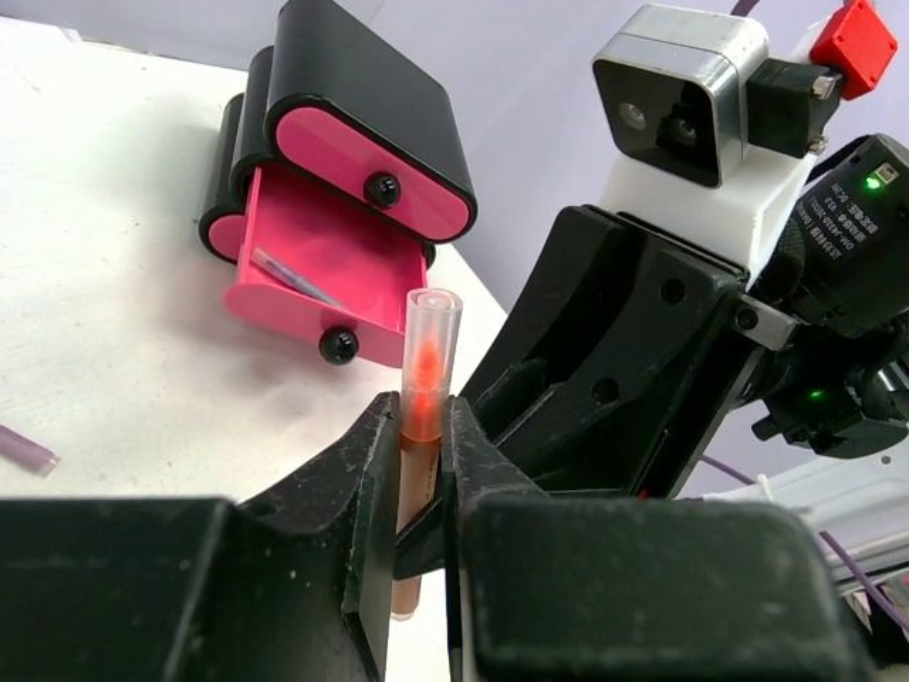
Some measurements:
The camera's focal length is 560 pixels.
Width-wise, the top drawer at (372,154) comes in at 5.0 centimeters.
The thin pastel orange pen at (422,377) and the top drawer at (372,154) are 34.0 centimeters apart.
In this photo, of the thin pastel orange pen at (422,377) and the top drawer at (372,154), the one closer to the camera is the thin pastel orange pen.
